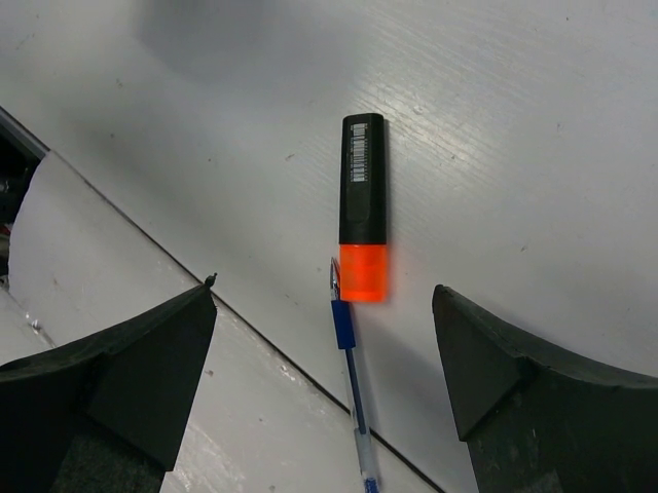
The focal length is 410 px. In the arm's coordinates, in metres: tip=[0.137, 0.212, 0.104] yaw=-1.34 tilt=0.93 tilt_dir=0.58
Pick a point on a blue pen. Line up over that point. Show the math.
Blue pen: at (343, 326)
Spot straight below the gripper: (393, 274)
Error right in the image ≈ -0.028 m
Error up in the image ≈ -0.030 m
Image right, in the arm's axes = (cos(yaw), sin(yaw)) = (cos(-1.34), sin(-1.34)) = (0.229, -0.973)
Image up, in the arm's axes = (-sin(yaw), cos(yaw)) = (0.973, 0.229)
Move = error right * image right + error up * image up = -0.028 * (0.229, -0.973) + (-0.030) * (0.973, 0.229) = (-0.036, 0.020) m
New position = tip + move = (0.137, 0.212) + (-0.036, 0.020) = (0.101, 0.232) m
Distance to move = sqrt((-0.036)^2 + 0.020^2) = 0.041 m
Lined up before moving (within 0.02 m)? 0.041 >= 0.02, so no
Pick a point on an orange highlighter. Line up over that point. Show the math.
Orange highlighter: at (362, 228)
Spot straight below the gripper: (393, 274)
Error right in the image ≈ -0.013 m
Error up in the image ≈ 0.027 m
Image right, in the arm's axes = (cos(yaw), sin(yaw)) = (cos(-1.34), sin(-1.34)) = (0.229, -0.973)
Image up, in the arm's axes = (-sin(yaw), cos(yaw)) = (0.973, 0.229)
Move = error right * image right + error up * image up = -0.013 * (0.229, -0.973) + 0.027 * (0.973, 0.229) = (0.023, 0.019) m
New position = tip + move = (0.137, 0.212) + (0.023, 0.019) = (0.160, 0.231) m
Distance to move = sqrt(0.023^2 + 0.019^2) = 0.030 m
Lined up before moving (within 0.02 m)? 0.030 >= 0.02, so no
